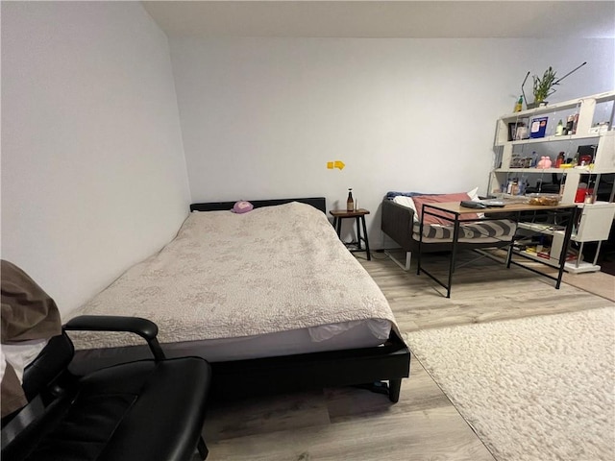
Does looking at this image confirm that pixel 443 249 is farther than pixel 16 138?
Yes

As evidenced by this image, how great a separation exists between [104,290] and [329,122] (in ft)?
8.63

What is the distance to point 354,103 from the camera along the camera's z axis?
2.90 meters

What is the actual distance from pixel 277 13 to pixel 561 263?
3.37 m

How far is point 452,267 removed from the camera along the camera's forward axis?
204 cm

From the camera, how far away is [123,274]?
1490 mm

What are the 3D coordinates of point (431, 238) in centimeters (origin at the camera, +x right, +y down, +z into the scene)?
(119, 8, 237)

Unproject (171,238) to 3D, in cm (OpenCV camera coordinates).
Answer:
(-125, 8, 228)

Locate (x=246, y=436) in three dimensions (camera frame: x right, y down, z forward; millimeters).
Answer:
(-266, 900, 1079)

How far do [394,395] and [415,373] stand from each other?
271mm

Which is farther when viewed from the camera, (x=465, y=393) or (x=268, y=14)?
(x=268, y=14)

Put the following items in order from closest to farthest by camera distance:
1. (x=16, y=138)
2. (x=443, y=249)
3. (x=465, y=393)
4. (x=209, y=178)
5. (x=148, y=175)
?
(x=16, y=138), (x=465, y=393), (x=148, y=175), (x=443, y=249), (x=209, y=178)

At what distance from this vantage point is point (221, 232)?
2.33m

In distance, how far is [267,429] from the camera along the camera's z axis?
1103 millimetres

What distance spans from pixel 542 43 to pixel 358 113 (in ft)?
7.72

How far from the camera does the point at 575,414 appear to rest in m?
1.14

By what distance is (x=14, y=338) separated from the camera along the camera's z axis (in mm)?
628

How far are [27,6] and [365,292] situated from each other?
1878 millimetres

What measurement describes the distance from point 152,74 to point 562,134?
3.93 meters

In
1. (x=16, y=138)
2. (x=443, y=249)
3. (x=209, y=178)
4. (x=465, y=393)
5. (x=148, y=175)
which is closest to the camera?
(x=16, y=138)

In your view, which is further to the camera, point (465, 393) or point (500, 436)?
point (465, 393)

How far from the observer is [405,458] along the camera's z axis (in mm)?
982

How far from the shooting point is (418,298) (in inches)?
83.4
